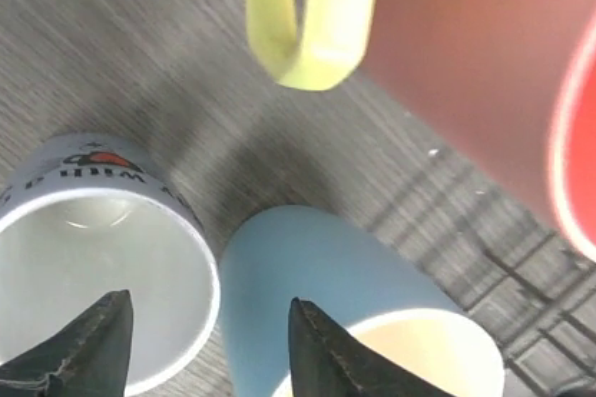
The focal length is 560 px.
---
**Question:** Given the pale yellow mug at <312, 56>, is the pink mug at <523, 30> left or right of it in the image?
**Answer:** Right.

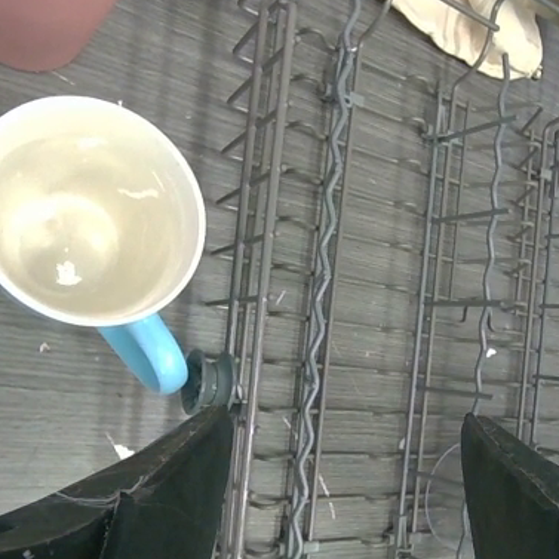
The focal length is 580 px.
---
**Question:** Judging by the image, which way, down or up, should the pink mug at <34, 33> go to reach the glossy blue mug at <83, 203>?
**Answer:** Down.

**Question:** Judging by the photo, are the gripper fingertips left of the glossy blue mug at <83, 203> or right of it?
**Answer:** Right.

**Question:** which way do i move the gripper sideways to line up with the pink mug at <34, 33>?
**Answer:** Left.

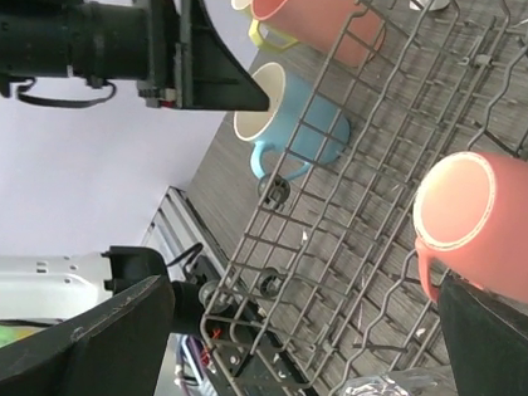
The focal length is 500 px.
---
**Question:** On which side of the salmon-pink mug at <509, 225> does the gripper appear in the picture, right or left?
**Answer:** Left.

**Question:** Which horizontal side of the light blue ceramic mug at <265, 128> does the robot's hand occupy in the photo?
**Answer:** Right.

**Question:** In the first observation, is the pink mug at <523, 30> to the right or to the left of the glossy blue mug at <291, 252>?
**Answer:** Right.

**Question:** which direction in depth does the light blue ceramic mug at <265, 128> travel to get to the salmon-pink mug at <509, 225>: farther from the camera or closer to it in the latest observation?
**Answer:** Closer.

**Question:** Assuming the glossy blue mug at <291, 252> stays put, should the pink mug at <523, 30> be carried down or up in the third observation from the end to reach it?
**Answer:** Down.

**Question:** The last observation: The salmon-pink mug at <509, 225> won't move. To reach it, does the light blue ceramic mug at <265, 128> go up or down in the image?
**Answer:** Down.

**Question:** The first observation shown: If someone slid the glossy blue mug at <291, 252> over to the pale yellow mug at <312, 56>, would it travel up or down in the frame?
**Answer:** Up.

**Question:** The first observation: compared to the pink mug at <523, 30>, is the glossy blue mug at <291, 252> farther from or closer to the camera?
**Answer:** Farther.

